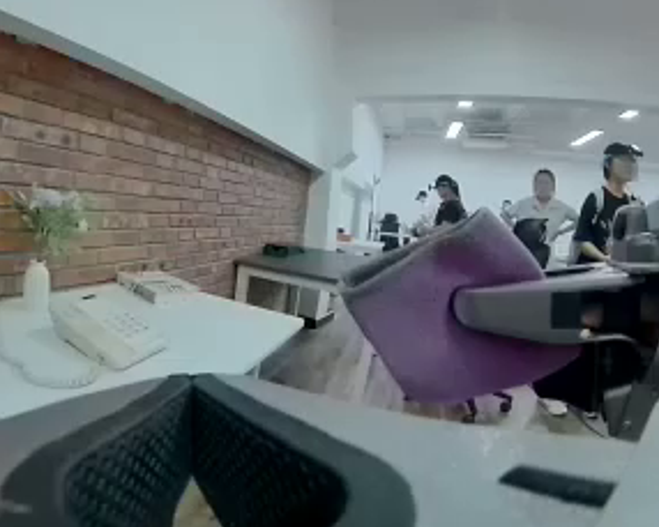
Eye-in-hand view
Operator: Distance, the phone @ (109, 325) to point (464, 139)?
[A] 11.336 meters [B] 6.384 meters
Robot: [B] 6.384 meters
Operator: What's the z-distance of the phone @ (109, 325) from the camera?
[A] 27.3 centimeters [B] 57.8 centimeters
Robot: [B] 57.8 centimeters
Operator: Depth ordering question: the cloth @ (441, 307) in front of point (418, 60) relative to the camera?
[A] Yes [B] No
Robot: [A] Yes
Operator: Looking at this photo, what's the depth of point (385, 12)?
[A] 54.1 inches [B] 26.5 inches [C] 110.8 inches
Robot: [C] 110.8 inches
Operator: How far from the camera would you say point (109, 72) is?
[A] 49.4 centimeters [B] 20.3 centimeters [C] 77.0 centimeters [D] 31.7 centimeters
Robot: [C] 77.0 centimeters
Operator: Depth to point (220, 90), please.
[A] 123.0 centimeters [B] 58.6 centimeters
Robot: [A] 123.0 centimeters
